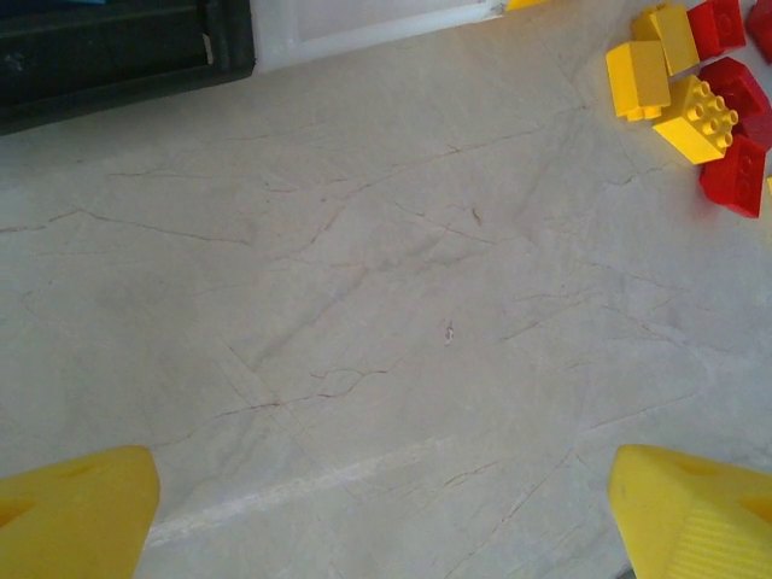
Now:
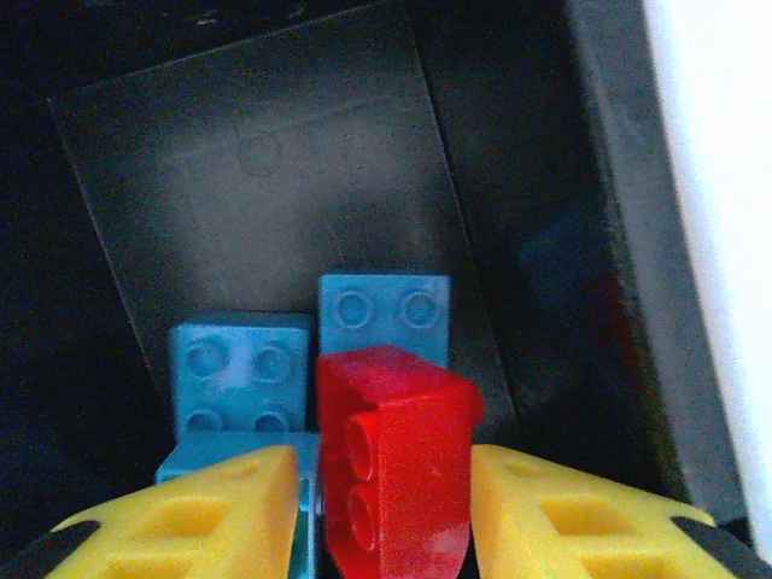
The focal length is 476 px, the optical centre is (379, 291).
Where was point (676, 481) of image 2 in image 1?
moved
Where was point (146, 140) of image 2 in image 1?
out of view
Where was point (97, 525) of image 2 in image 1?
on the gripper
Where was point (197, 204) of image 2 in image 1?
out of view
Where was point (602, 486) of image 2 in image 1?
on the gripper
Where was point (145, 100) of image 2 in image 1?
out of view
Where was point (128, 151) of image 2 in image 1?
out of view
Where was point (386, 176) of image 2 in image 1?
out of view
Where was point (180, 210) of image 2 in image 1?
out of view
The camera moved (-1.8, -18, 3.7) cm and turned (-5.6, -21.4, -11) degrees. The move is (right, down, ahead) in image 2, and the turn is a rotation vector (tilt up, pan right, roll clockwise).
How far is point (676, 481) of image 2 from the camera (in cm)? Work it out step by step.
Same point in image 1: it moved, so can't triangulate
Depth by eye ~ 6.5 cm
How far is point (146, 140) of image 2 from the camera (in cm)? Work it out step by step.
Same point in image 1: out of view, so can't triangulate
Depth by eye ~ 12.7 cm
